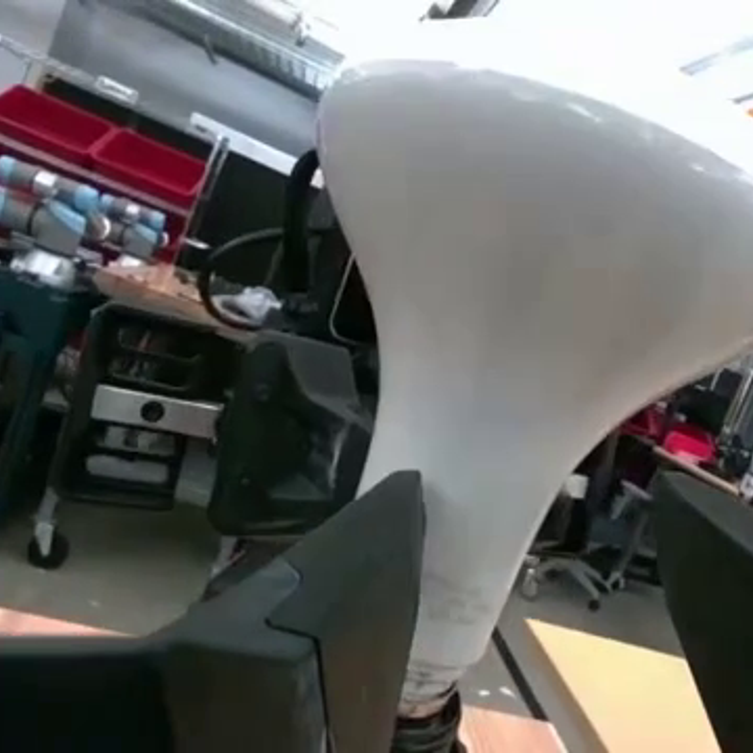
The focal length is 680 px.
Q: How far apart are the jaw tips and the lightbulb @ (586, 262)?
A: 3.8 cm
